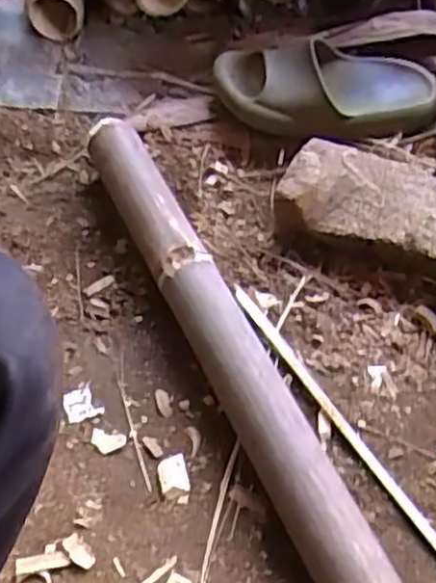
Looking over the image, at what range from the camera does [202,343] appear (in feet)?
1.998

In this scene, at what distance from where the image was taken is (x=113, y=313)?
68.0cm

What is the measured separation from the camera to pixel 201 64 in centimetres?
84.7

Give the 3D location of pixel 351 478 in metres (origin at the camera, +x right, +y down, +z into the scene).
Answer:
(0.112, 0.157, 0.569)

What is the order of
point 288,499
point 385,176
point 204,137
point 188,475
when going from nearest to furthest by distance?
point 288,499
point 188,475
point 385,176
point 204,137

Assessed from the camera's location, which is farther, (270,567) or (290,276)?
(290,276)

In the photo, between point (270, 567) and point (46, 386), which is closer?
point (46, 386)

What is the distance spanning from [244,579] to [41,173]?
473 mm

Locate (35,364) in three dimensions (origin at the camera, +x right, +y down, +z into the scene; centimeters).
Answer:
(-6.9, 2.8, 27.2)

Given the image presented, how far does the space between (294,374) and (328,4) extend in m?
0.455

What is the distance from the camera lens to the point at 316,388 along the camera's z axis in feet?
2.027

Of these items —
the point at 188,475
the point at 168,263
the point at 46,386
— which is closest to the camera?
the point at 46,386

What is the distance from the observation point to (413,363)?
63.2 cm

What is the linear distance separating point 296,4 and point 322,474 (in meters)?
0.570

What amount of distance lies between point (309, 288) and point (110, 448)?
0.243m

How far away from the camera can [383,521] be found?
0.545m

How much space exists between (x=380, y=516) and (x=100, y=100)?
53.9 cm

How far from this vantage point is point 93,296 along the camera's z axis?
0.687m

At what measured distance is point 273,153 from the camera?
780 mm

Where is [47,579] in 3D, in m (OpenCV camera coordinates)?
(-0.133, 0.224, 0.535)

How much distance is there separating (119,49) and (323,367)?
0.451m

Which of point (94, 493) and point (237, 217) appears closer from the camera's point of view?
point (94, 493)

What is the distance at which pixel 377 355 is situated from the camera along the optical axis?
0.638 meters
